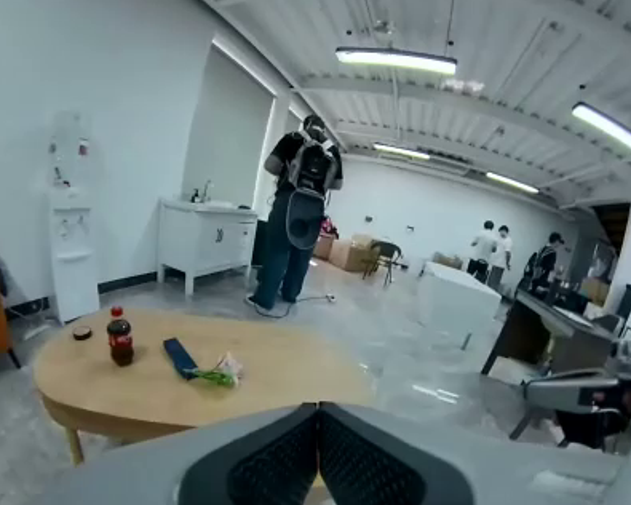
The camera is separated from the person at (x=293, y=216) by 1.85m.
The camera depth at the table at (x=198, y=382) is 0.53m.
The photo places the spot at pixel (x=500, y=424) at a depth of 1.04m.
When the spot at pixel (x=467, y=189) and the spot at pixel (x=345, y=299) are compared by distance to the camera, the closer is the spot at pixel (x=345, y=299).
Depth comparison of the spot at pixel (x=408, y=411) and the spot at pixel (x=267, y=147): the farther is the spot at pixel (x=267, y=147).
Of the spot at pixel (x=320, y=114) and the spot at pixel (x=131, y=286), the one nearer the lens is the spot at pixel (x=131, y=286).
